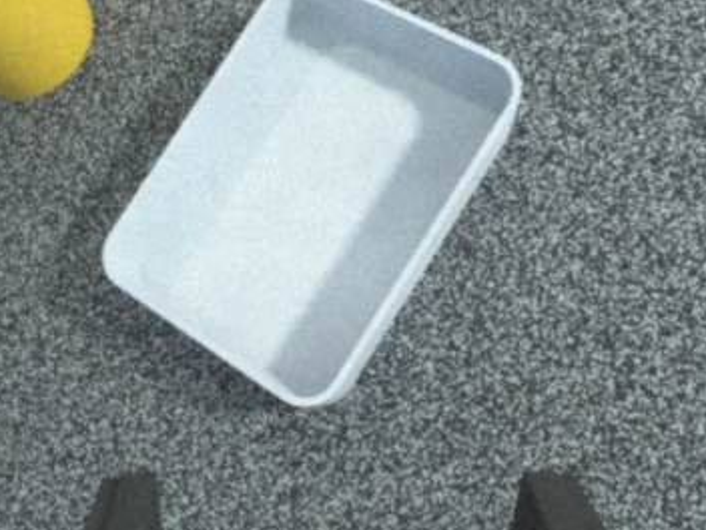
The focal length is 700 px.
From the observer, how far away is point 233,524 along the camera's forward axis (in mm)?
326

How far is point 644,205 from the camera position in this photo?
1.098ft

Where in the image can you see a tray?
(313, 183)

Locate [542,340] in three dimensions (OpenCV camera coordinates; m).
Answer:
(0.085, 0.034, 0.328)

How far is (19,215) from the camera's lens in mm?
370

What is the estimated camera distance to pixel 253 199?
35.3 centimetres

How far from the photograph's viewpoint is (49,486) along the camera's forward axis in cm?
33.9

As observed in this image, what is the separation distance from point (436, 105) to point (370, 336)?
0.127 m

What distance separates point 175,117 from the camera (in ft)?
1.215

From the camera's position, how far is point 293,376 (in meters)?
0.333

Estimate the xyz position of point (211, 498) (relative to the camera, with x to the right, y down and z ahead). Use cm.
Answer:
(-6.9, 11.2, 32.9)

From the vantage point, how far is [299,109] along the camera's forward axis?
0.360 meters
